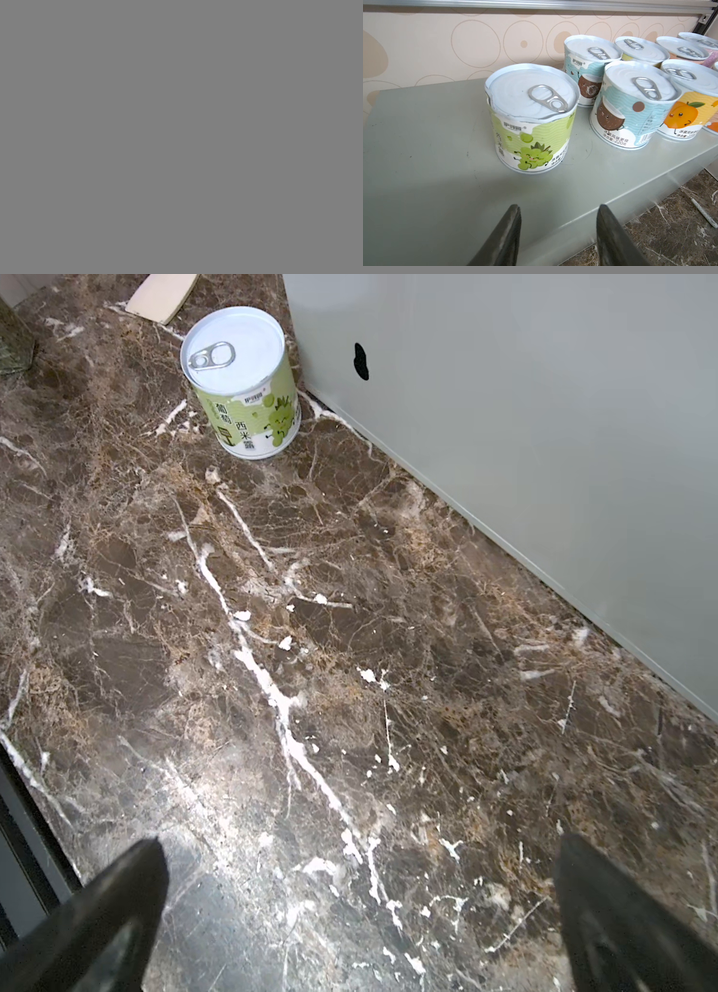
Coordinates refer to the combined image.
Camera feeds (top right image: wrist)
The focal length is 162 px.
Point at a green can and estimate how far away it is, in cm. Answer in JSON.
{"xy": [531, 120], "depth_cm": 10.6}
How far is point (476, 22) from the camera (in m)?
0.35
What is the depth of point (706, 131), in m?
0.21
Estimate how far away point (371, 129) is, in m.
0.15
